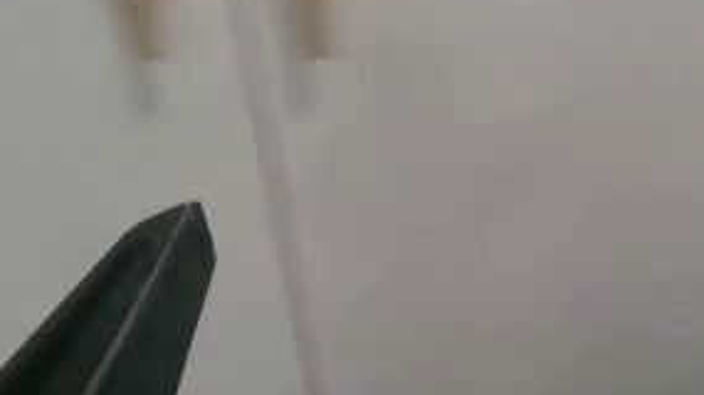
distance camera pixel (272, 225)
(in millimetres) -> ~476 millimeters.
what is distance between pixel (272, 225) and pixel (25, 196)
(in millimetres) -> ~139 millimeters.
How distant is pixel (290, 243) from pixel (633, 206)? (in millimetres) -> ~200 millimeters.
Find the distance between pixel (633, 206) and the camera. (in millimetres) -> ~439 millimeters.
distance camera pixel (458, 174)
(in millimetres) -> ~438 millimeters.
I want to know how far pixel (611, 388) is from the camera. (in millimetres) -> ~543 millimeters.
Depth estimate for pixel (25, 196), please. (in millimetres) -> ~481 millimeters.
